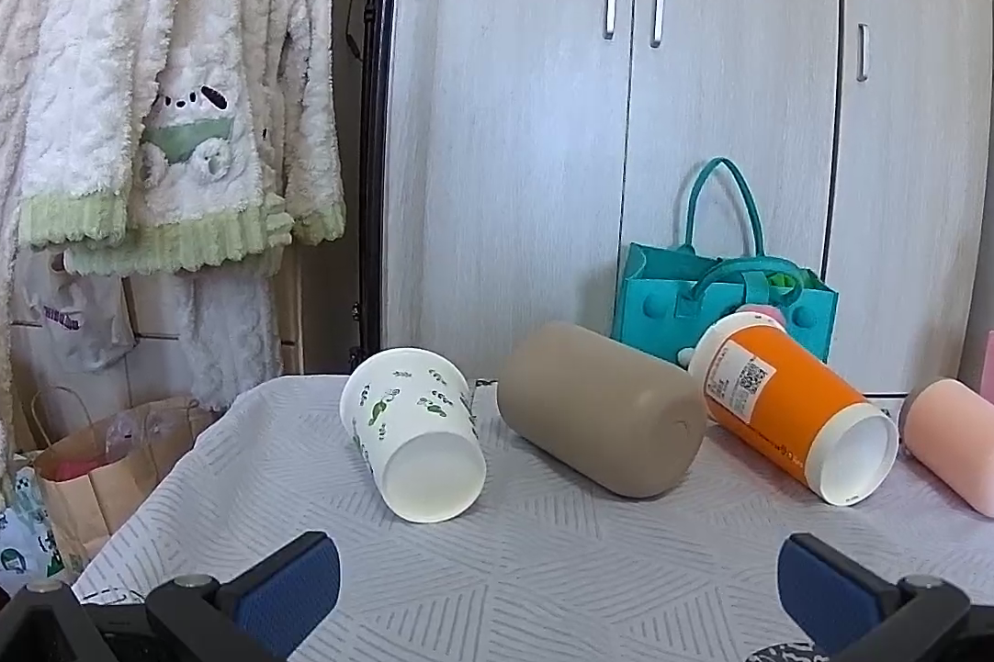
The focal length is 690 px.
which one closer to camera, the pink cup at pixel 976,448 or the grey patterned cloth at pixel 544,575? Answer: The grey patterned cloth.
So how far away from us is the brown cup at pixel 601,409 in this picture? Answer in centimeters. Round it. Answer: 34 cm.
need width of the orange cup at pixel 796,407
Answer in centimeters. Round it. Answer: 7 cm.
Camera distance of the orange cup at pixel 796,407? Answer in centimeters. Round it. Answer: 36 cm.
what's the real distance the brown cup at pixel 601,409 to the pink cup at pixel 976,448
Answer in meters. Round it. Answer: 0.23 m.
